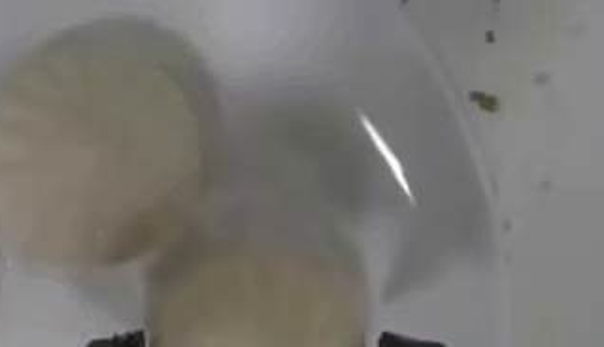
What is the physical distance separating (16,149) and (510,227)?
0.691ft

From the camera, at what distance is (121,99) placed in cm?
22.1

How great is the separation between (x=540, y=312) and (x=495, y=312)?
3.7 cm

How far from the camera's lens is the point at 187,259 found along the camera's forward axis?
235 mm

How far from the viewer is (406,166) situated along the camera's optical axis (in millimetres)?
259

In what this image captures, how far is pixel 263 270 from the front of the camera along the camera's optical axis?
9.44 inches

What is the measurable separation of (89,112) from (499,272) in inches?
6.90

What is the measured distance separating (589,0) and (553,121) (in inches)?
2.44

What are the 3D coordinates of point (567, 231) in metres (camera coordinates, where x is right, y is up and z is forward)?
(0.120, -0.027, 0.295)

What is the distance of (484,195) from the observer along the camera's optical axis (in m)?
0.261

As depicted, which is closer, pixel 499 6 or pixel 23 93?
pixel 23 93

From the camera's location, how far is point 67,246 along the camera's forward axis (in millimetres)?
213

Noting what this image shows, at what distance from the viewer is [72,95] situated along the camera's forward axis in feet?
0.710

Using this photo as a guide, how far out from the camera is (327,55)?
9.94 inches

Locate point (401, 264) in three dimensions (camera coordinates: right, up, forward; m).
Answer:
(0.040, -0.038, 0.259)

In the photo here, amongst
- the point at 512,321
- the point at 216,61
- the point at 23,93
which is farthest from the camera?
the point at 512,321

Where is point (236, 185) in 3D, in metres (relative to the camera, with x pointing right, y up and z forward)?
(-0.026, -0.005, 0.244)

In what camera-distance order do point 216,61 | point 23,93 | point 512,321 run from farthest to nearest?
point 512,321 → point 216,61 → point 23,93

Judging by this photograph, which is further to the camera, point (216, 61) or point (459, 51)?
point (459, 51)

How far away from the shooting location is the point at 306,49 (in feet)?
0.823

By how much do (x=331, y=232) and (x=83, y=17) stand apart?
5.01 inches

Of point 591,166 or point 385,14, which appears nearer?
point 385,14

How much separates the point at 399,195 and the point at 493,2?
0.340ft
